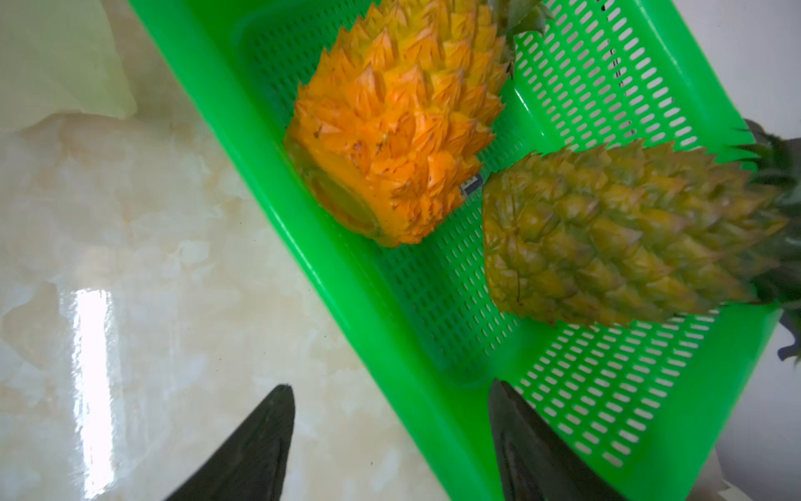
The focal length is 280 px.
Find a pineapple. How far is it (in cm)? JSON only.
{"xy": [399, 105], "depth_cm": 12.3}
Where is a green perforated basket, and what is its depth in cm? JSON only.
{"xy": [635, 393], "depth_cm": 16.0}
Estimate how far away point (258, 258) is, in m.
0.184
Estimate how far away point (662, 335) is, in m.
0.173
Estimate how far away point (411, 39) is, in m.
0.124
